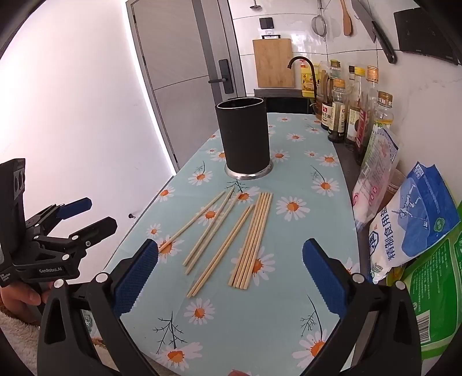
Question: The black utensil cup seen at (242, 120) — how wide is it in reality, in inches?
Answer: around 3.9 inches

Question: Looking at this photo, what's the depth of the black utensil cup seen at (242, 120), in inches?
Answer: around 12.5 inches

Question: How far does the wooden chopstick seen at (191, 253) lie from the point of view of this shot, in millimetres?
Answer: around 272 millimetres

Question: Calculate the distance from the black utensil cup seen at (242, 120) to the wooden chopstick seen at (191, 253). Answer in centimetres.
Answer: around 25.5 centimetres

